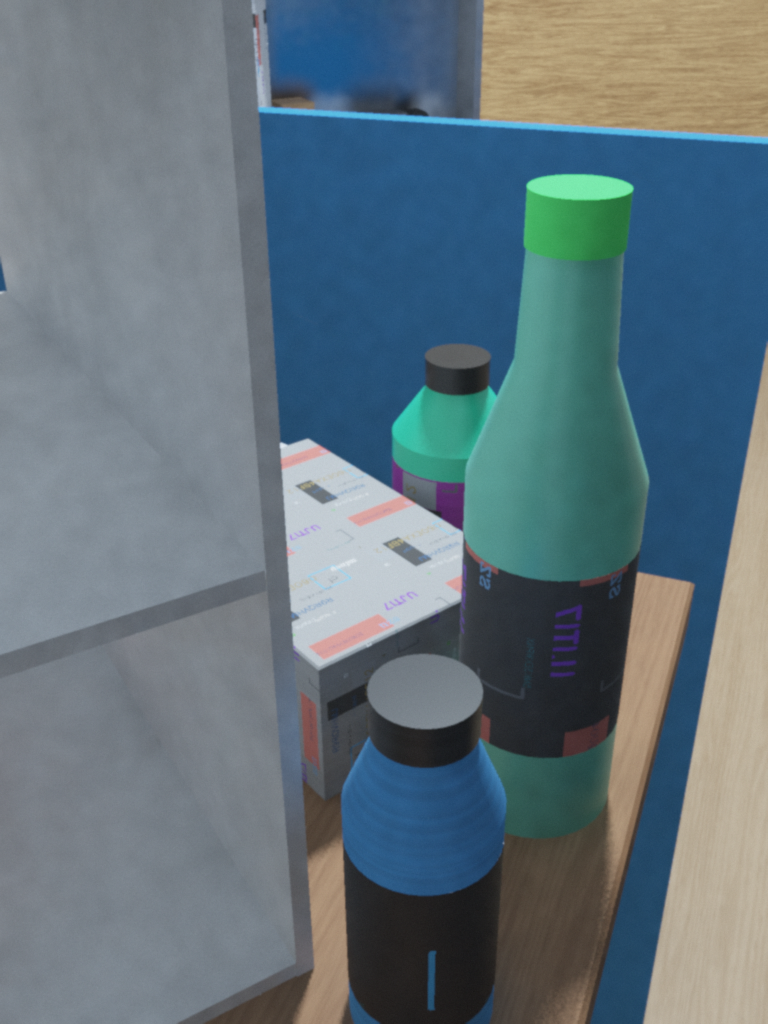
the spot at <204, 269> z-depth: 24.7 cm.
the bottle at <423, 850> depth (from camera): 27.4 cm.
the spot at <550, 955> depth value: 35.2 cm.
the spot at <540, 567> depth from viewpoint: 33.6 cm.
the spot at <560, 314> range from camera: 30.9 cm.
